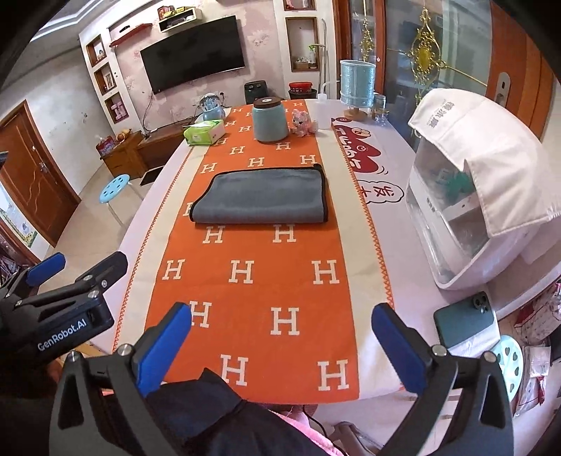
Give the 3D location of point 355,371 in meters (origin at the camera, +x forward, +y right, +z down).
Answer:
(0.261, 0.108, 0.193)

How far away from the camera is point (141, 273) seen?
0.404 metres

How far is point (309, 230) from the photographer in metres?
0.425

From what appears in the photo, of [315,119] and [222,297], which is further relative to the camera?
[315,119]

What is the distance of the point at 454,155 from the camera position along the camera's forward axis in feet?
0.659

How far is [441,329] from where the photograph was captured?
262 mm

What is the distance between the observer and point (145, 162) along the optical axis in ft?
7.032

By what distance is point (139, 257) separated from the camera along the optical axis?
1.411ft

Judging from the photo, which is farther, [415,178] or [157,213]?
[157,213]

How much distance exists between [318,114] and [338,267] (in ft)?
1.849

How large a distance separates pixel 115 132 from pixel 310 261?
3157mm

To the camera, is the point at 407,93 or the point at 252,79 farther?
the point at 252,79

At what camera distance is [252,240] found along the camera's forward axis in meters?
0.425

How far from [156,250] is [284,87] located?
218.8 cm

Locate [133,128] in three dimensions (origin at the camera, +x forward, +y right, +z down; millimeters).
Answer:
(1988, -1903, -1451)

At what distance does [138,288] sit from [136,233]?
0.579 feet

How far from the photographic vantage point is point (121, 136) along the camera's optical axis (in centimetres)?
182.7
